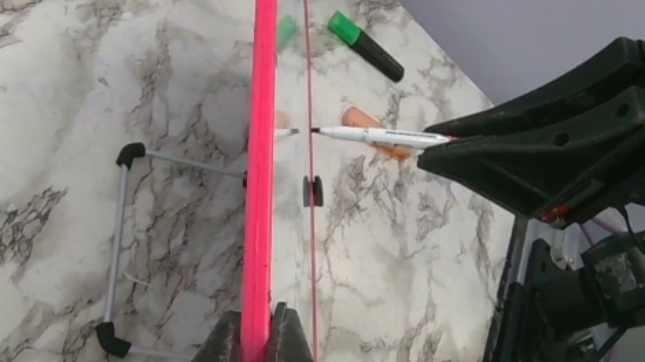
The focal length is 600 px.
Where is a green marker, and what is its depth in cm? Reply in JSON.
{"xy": [343, 28], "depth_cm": 64.4}
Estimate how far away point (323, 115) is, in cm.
58.0
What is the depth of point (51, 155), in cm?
39.0
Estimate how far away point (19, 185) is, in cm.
37.0
